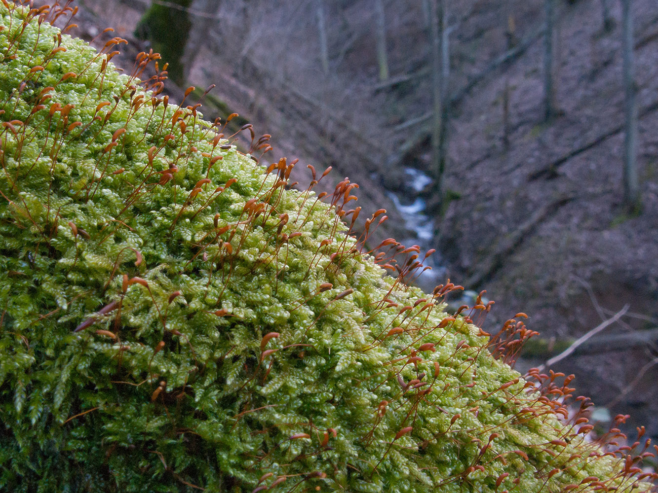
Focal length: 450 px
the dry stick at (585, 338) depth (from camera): 2.9 m
